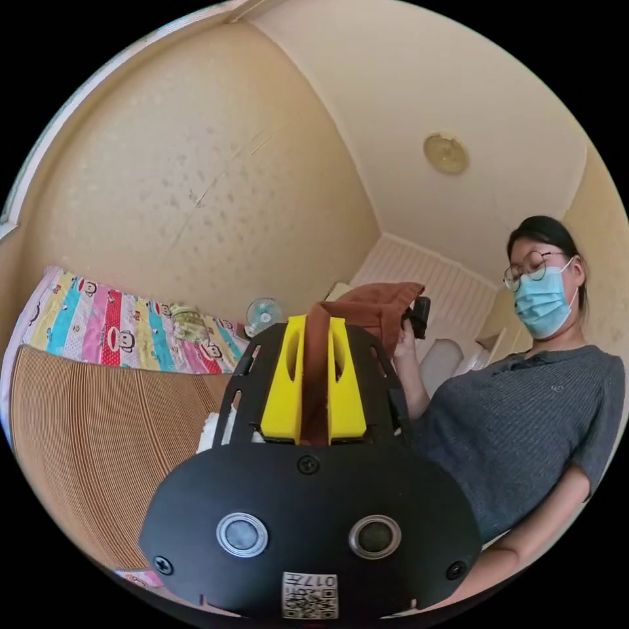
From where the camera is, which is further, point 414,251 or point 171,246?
point 414,251

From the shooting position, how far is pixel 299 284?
7.715 ft

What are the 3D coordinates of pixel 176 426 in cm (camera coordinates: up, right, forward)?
(-43.8, -58.7, 54.5)

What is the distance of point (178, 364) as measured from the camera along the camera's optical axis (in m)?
0.853

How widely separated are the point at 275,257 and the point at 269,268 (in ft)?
0.468

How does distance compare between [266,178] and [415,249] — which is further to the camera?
[415,249]

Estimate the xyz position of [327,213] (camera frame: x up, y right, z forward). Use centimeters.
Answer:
(134.3, 11.3, 210.5)

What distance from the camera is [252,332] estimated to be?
5.934ft

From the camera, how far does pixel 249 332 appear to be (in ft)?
5.882

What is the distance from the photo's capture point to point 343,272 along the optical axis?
2.942 meters

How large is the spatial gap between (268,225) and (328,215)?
880 millimetres

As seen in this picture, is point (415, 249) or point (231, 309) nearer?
point (231, 309)

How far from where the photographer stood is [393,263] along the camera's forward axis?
2.856 meters

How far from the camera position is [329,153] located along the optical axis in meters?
1.610

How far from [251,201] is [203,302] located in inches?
39.96

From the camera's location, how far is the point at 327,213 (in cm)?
210.3

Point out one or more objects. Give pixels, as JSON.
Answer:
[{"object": "grey shirt", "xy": [523, 426]}, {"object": "brown pants", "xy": [373, 307]}, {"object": "striped mat", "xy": [97, 445]}, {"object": "colourful cartoon sheet", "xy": [105, 327]}]

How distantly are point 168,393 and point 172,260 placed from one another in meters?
1.032
